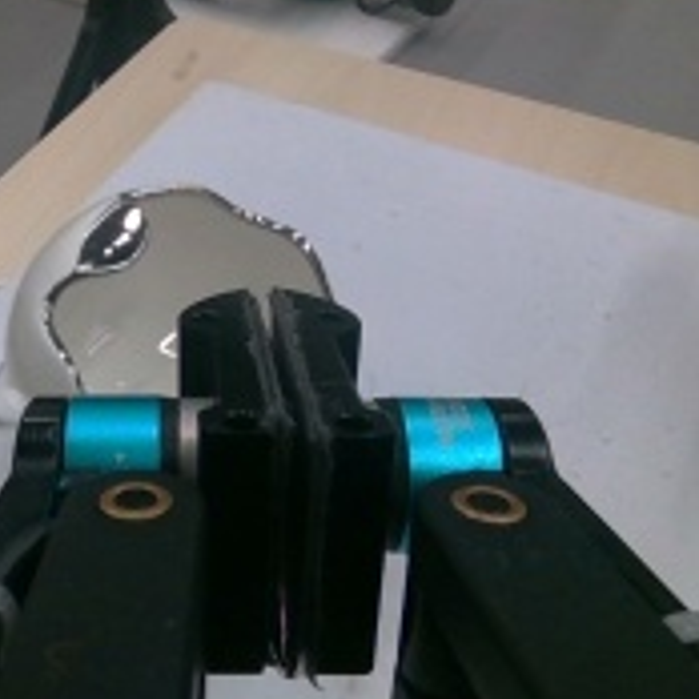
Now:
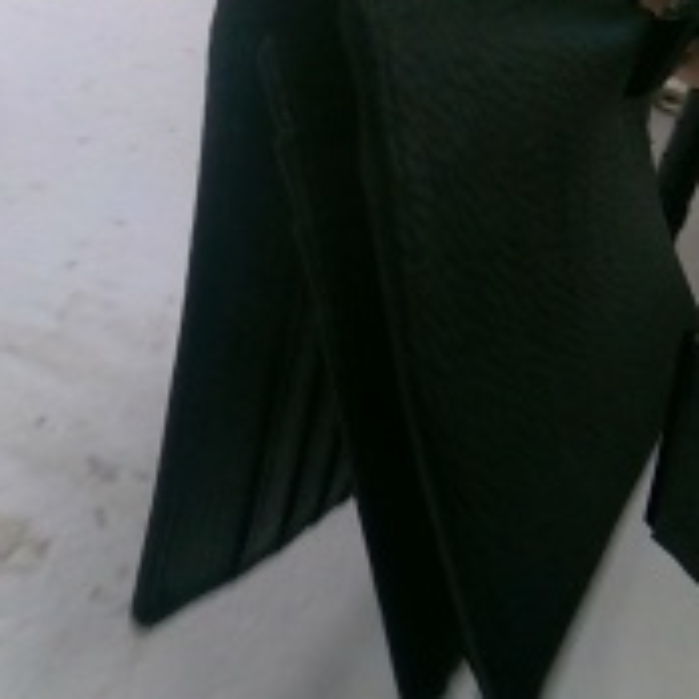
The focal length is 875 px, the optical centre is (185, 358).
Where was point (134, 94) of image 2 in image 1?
[564, 388]
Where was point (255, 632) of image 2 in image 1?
out of view
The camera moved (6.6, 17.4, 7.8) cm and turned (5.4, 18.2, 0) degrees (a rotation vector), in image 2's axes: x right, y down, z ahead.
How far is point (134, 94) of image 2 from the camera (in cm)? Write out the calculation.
In image 1: (564, 388)
Lens distortion: small
Corrected for the turn = (564, 388) rotated by (-5.4, -18.2, 0) degrees = (266, 466)
Parallax in y = 466 - 94 = 372 px
Pixels from centre = 466 - 358 = 108 px
Depth = (focal length * move down - pixels from centre * move ahead) / parallax = (875 * 17.4 - 108 * 7.8) / 372 = (15225 - 842.4) / 372 = 14382.6 / 372 = 38.7 cm
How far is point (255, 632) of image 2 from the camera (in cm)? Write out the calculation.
In image 1: out of view, so can't triangulate
Estimated depth ≈ 19.2 cm
